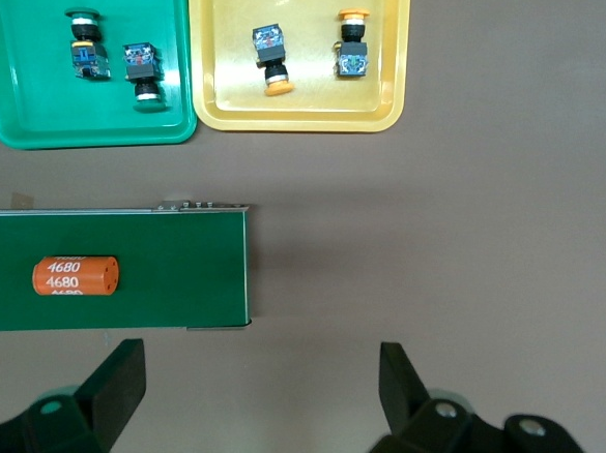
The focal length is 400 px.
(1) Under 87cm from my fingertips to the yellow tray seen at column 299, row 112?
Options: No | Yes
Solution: Yes
